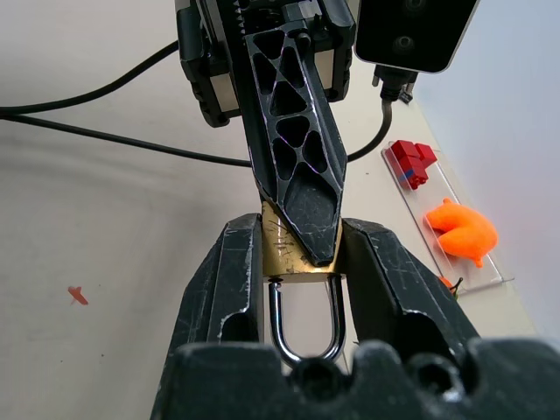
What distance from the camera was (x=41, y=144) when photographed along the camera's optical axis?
248mm

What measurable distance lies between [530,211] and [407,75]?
500 mm

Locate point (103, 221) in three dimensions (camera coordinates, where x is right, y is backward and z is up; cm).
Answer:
(-12.5, -24.7, -1.0)

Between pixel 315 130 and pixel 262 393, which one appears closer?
pixel 262 393

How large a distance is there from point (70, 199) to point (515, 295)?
0.60 meters

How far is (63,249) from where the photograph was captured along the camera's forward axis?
0.734 feet

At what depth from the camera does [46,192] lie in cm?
23.5

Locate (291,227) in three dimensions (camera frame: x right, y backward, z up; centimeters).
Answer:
(0.4, -10.0, -0.6)

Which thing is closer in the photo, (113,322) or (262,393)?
(262,393)

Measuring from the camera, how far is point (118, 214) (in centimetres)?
25.6

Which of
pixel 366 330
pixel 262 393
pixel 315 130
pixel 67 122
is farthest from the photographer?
pixel 67 122

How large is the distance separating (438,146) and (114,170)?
599mm

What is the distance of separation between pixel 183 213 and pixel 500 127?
0.57 meters

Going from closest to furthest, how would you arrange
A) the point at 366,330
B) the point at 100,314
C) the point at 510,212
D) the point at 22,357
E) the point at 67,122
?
1. the point at 366,330
2. the point at 22,357
3. the point at 100,314
4. the point at 67,122
5. the point at 510,212

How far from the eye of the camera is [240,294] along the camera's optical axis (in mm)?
65

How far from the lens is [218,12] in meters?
0.12

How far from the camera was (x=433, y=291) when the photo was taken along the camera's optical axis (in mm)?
67

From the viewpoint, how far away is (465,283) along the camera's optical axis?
468 mm

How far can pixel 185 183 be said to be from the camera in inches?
11.88

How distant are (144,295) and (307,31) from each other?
0.20m

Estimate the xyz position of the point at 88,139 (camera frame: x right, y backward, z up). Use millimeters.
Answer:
(-149, -270, 54)

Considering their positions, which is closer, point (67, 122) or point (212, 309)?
point (212, 309)

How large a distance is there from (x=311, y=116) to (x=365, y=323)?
6.3 cm
